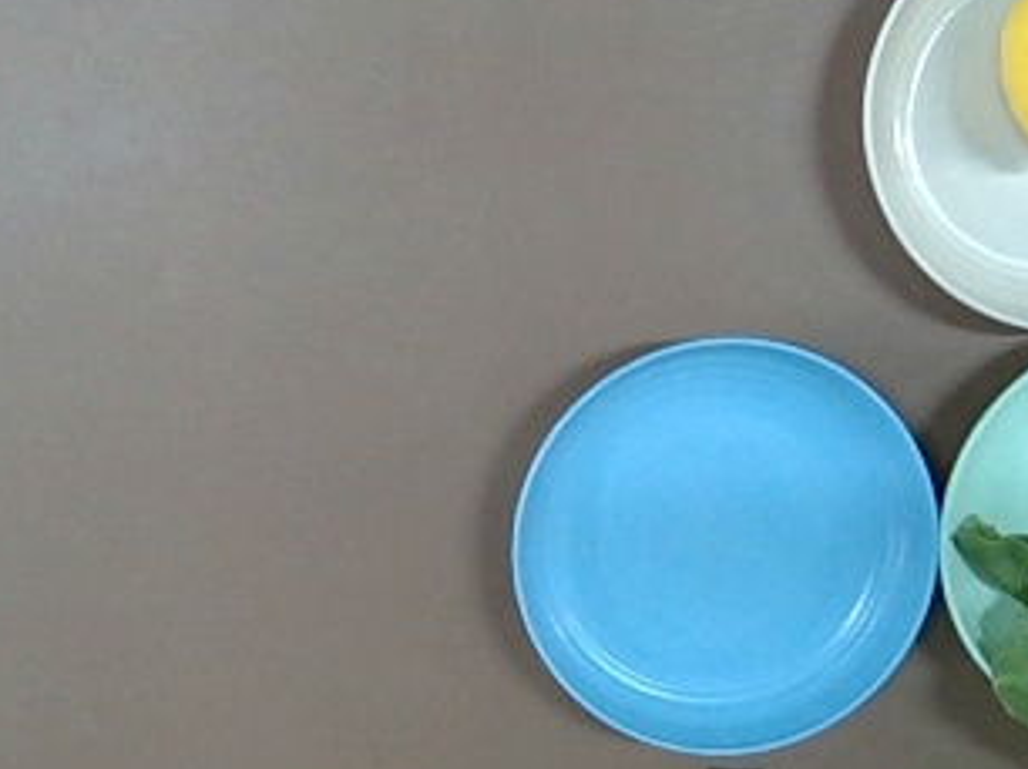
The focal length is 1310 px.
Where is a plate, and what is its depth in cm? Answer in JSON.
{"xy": [723, 525], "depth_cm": 61.9}
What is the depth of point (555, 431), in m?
0.599
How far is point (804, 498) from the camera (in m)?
0.616
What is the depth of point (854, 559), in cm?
61.8
